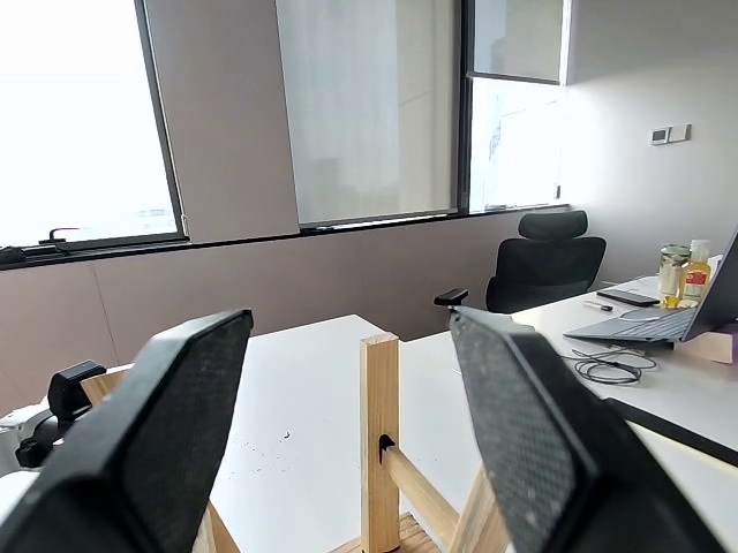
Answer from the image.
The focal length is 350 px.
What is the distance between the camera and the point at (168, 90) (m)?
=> 1.26 m
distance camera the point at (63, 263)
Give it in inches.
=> 47 in
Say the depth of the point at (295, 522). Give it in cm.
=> 41 cm
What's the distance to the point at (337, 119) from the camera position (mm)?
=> 1611 mm
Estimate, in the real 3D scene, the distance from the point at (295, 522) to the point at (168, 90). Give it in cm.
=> 145 cm
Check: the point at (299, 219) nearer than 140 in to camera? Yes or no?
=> yes
